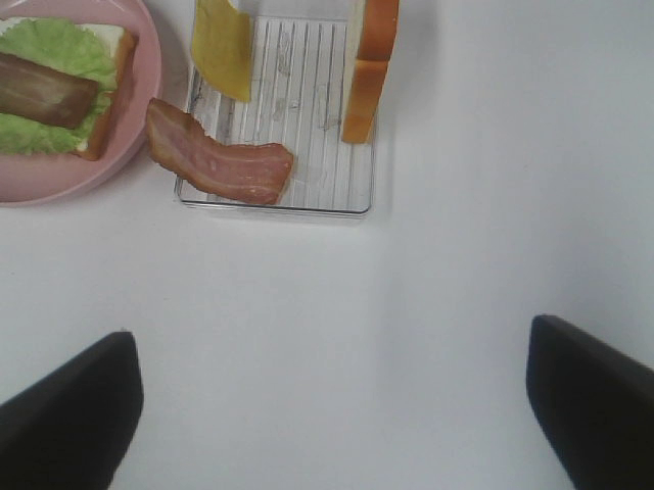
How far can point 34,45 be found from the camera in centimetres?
39.7

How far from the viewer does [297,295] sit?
1.222 feet

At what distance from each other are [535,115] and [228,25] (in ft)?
0.817

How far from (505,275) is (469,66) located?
16.9 cm

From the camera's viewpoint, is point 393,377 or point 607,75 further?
point 607,75

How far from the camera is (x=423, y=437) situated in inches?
13.69

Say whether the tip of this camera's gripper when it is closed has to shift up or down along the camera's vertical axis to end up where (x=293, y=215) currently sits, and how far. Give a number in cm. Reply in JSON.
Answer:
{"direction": "up", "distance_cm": 3.9}

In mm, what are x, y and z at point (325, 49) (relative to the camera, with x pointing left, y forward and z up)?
(1, 420, 145)

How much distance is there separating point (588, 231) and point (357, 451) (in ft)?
0.750

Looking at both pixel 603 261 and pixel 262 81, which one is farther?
pixel 262 81

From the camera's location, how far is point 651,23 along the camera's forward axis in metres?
0.418

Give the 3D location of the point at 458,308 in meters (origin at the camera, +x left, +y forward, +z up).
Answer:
(-0.094, 0.367, -0.059)

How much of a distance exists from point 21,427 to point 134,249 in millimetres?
321

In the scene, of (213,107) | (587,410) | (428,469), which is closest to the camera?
(587,410)

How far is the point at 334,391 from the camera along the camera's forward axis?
1.169 ft

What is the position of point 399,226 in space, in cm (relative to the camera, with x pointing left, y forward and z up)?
(-5.4, 38.3, 0.0)

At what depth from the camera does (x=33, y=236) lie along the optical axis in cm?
38.9

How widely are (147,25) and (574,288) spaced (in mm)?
383

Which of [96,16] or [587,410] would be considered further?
[96,16]

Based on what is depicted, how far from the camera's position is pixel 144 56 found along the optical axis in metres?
0.414

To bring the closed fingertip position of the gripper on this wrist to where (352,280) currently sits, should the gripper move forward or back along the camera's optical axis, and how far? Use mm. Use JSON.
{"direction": "forward", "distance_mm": 254}

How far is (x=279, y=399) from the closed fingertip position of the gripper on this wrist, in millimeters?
254

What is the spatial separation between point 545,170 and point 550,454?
20.0 cm

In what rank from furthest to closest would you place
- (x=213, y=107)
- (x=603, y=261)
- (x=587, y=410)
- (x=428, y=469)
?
(x=213, y=107) > (x=603, y=261) > (x=428, y=469) > (x=587, y=410)

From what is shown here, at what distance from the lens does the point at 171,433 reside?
1.159 feet

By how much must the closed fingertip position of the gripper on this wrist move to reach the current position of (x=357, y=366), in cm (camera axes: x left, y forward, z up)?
(-2.1, 23.9, -6.8)

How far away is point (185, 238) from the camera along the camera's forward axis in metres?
0.385
